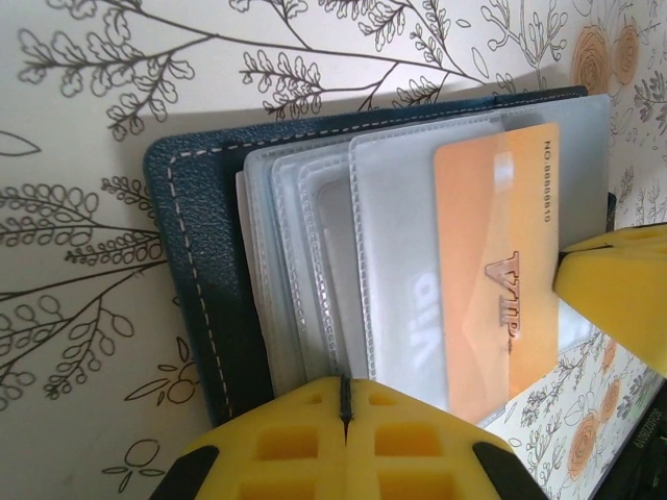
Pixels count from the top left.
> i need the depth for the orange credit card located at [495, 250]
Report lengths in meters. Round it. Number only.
0.11
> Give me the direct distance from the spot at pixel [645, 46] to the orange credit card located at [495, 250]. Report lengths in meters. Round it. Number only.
0.18
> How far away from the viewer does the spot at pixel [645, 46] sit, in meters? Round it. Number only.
0.20
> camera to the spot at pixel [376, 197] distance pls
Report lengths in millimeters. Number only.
86
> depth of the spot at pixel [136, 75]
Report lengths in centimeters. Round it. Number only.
7
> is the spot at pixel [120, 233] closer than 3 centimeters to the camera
No
